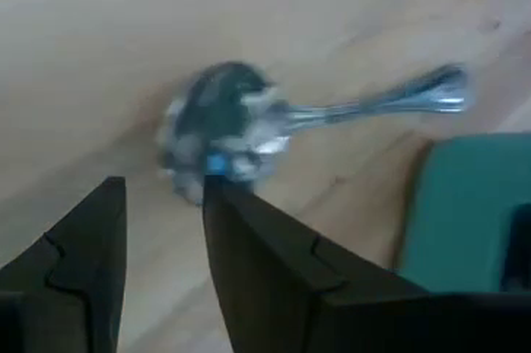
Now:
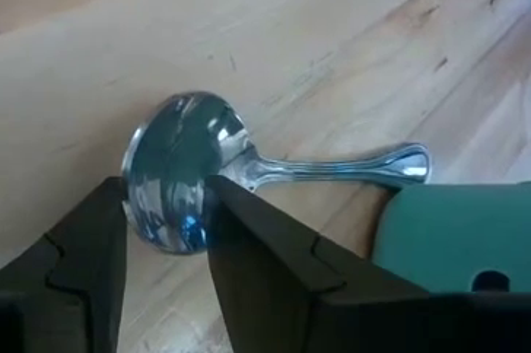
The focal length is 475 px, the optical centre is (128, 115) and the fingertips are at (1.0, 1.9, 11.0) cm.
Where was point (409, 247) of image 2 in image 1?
[453, 185]
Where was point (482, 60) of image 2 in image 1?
out of view
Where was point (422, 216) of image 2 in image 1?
[466, 157]
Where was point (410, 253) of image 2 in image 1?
[454, 191]
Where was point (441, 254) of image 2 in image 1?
[482, 191]
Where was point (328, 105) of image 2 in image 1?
[374, 51]
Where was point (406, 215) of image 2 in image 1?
[450, 156]
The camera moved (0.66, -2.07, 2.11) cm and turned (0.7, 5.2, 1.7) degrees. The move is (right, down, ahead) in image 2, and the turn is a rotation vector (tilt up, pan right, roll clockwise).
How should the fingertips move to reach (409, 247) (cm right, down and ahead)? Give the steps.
In image 1: (453, 185)
Lens distortion: small
Without the rotation = (453, 185) rotated by (-0.7, -5.2, -1.7) degrees = (396, 178)
Shift in y = 178 - 247 = -69 px
Pixels from centre = 178 - 115 = 63 px
Depth = (focal length · move down - pixels from centre · move ahead) / shift = (475 · (-2.07) - 63 · 2.11) / (-69) = (-983.25 - 132.93) / (-69) = -1116.18 / (-69) = 16.2 cm
Right of the camera ≈ 9.7 cm
Down from the camera ≈ 4.6 cm
From the fingertips = (right, down, depth) - fingertips = (9.7, 4.6, 16.2) - (1.0, 1.9, 11.0) = (8.7, 2.7, 5.2) cm
Would closing now pinch that exact spot? no
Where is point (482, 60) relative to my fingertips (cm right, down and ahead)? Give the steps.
In image 1: out of view, so can't triangulate
Depth ≈ 24.8 cm
Right of the camera ≈ 18.7 cm
Down from the camera ≈ -2.9 cm
From the fingertips = (right, down, depth) - fingertips = (18.7, -2.9, 24.8) - (1.0, 1.9, 11.0) = (17.7, -4.8, 13.8) cm
Would closing now pinch that exact spot? no
